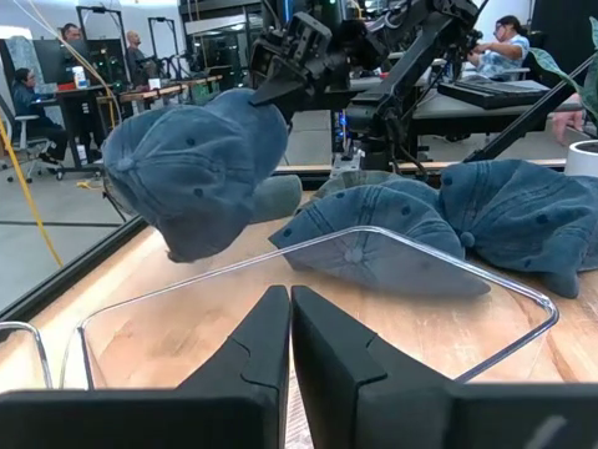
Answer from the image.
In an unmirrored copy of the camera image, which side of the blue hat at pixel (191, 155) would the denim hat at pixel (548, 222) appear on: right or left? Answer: right
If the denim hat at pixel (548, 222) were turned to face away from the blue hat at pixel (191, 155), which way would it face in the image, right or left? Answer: right
